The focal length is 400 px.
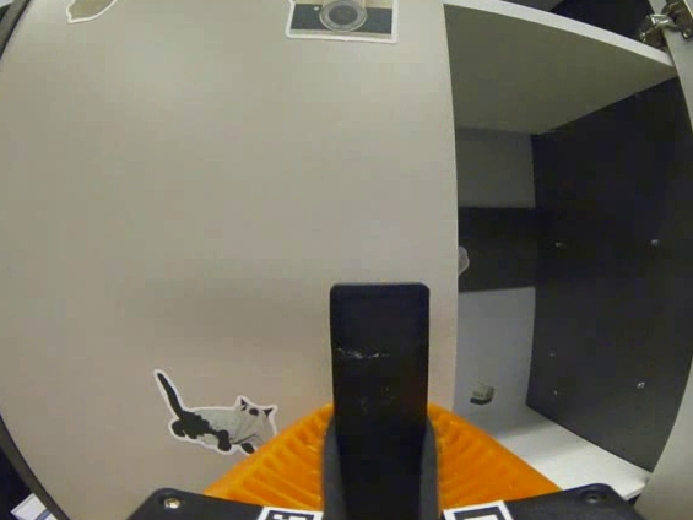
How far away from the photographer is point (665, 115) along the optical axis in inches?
9.33

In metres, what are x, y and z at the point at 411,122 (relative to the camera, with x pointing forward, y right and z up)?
(0.164, 0.029, 0.070)

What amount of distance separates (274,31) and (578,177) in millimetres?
382

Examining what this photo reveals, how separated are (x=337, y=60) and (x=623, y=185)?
0.321 metres

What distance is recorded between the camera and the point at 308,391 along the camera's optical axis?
16.3 cm

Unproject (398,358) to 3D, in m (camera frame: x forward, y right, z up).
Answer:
(0.135, 0.018, -0.040)

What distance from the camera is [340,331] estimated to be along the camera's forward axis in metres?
0.134

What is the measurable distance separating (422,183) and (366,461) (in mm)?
133

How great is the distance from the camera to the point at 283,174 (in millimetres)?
159

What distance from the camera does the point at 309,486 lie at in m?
0.092

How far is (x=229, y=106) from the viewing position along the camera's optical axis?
15.5 cm

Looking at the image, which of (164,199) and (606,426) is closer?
(164,199)

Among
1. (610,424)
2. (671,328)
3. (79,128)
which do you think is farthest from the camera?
(610,424)

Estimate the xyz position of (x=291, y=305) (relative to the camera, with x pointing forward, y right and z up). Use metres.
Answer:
(0.161, -0.023, -0.022)

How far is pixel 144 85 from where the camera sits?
0.149 metres

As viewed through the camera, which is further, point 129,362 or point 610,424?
point 610,424

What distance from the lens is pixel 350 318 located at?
134 millimetres

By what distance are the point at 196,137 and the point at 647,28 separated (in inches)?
14.93

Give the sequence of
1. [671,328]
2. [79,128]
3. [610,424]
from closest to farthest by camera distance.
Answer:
1. [79,128]
2. [671,328]
3. [610,424]

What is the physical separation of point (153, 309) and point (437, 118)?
160 mm

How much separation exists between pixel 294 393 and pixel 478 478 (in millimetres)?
94

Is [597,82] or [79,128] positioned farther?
[597,82]

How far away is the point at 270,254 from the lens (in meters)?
0.160
